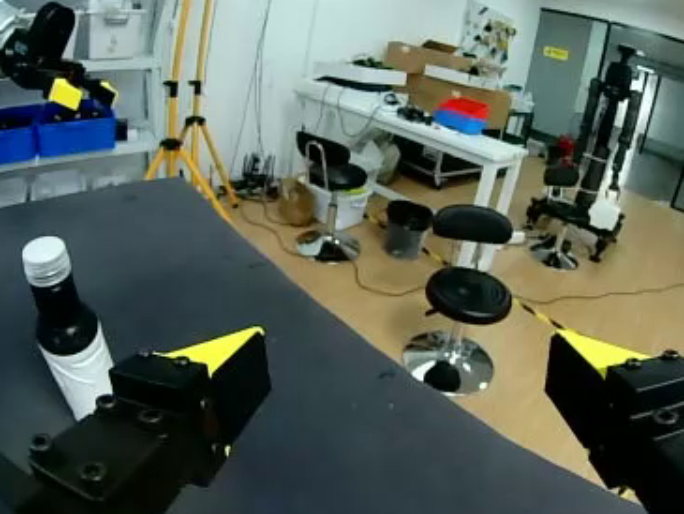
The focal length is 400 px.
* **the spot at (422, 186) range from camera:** 323.6 cm
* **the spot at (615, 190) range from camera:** 238.7 cm
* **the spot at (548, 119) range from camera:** 467.4 cm
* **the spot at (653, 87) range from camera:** 340.4 cm
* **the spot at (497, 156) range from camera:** 160.3 cm
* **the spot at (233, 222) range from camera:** 236.6 cm
